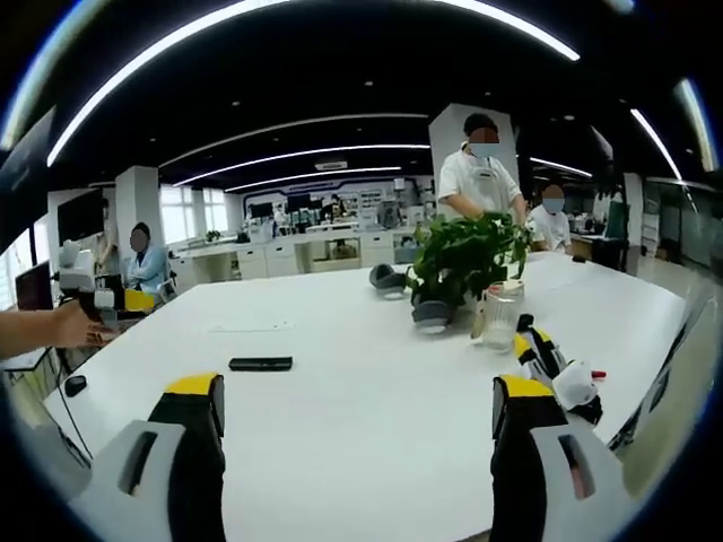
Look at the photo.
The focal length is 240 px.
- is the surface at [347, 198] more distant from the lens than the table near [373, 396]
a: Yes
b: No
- a
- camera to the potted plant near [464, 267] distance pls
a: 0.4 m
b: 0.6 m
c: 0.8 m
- b
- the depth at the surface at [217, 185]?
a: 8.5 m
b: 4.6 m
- b
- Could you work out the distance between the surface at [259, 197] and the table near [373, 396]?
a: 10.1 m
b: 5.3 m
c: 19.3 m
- b
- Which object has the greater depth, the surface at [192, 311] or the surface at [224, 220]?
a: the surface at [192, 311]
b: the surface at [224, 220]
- b
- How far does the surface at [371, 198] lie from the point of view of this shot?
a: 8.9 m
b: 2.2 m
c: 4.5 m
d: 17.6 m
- c
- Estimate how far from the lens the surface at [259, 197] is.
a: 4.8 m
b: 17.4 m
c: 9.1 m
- a
